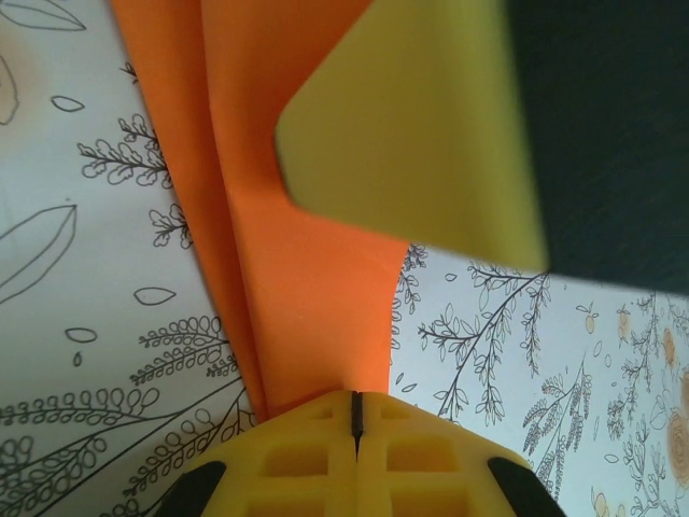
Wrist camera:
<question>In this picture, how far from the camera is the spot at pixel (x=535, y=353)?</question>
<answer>15.6 cm from the camera.</answer>
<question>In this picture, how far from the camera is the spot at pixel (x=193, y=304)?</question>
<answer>8.2 cm from the camera.</answer>
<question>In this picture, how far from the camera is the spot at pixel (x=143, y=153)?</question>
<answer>8.0 cm from the camera.</answer>
